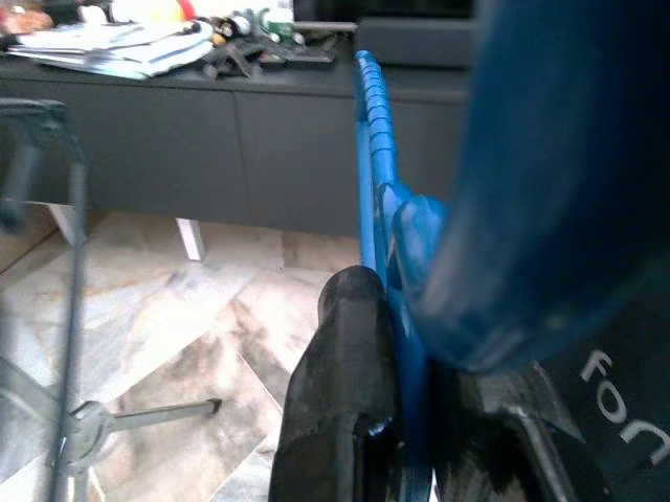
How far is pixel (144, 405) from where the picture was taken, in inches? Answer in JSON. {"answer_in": 35.9}
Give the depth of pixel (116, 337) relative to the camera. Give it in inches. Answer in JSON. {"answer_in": 41.8}
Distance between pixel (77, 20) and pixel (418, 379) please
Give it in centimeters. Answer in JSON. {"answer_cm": 139.1}
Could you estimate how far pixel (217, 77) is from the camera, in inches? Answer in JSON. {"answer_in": 33.2}
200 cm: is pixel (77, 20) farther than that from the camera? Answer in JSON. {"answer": false}
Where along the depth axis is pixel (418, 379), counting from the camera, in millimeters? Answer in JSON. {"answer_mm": 71}
